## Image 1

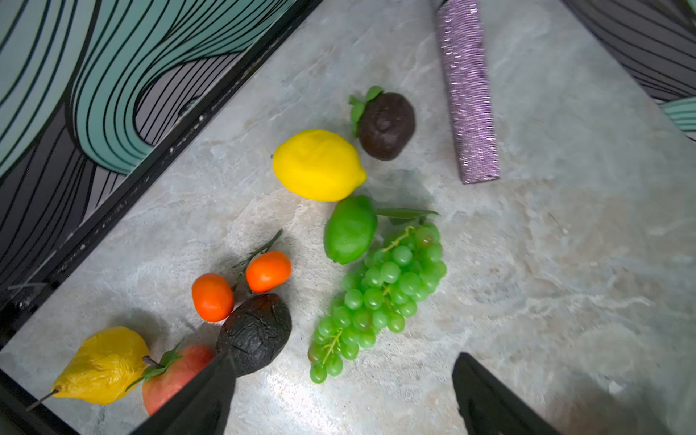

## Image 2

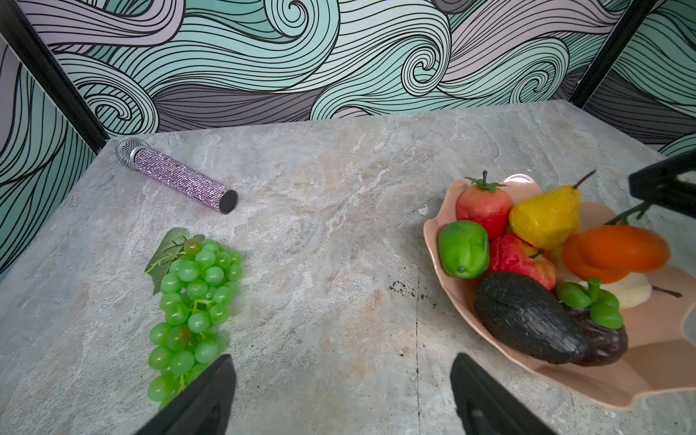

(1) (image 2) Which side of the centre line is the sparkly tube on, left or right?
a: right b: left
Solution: b: left
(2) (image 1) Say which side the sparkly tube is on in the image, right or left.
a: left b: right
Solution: b: right
